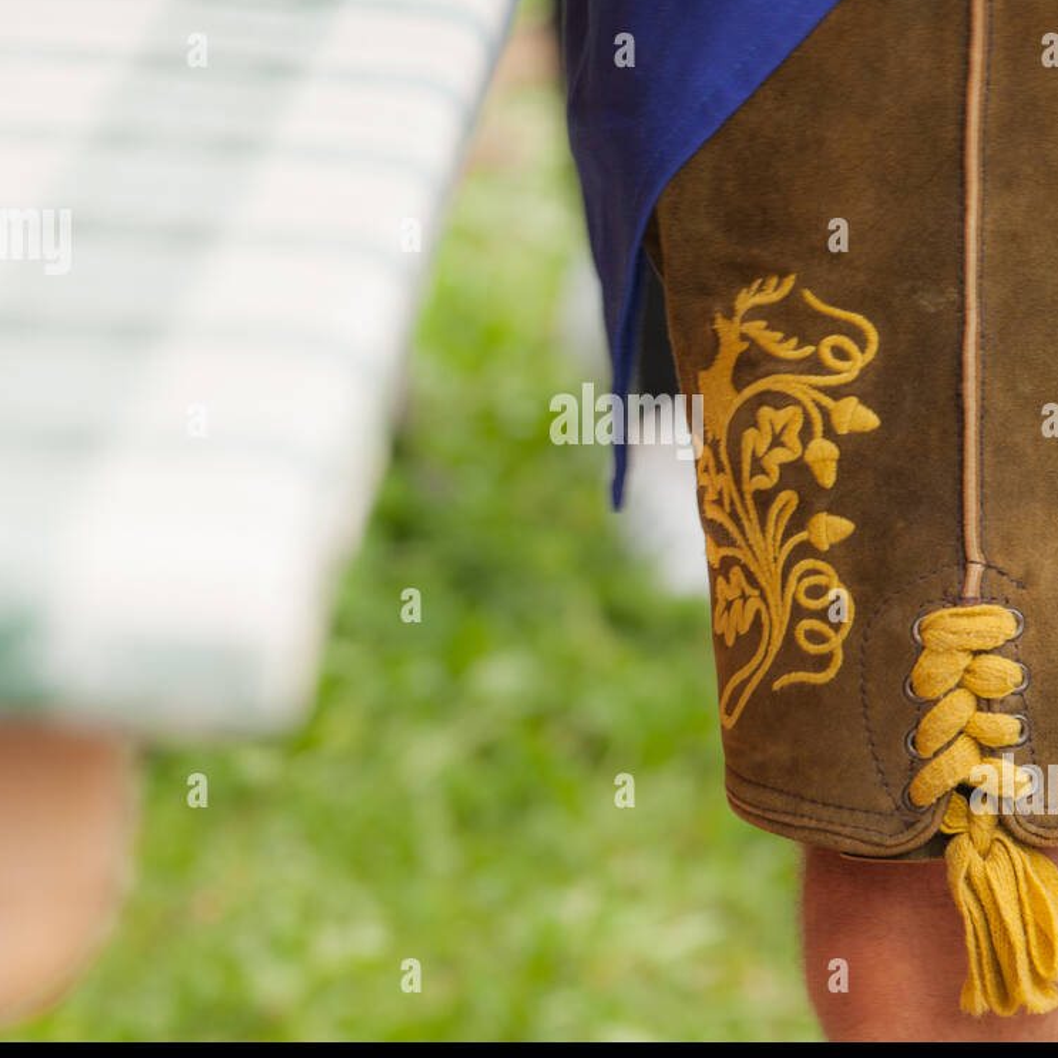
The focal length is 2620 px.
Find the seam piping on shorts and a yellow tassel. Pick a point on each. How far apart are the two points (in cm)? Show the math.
Seam piping on shorts: at (973, 224), depth ≈ 72.7 cm
Yellow tassel: at (977, 842), depth ≈ 73.6 cm
Gap across the image ≈ 17.3 cm
Depth gap = 73.6 - 72.7 = 0.9 cm
Straight-line distance = √(gap across the image² + depth gap²) = √(17.3² + 0.9²) = 17.3 cm
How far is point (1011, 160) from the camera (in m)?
0.727
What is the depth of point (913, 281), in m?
0.733
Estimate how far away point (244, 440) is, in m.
0.487
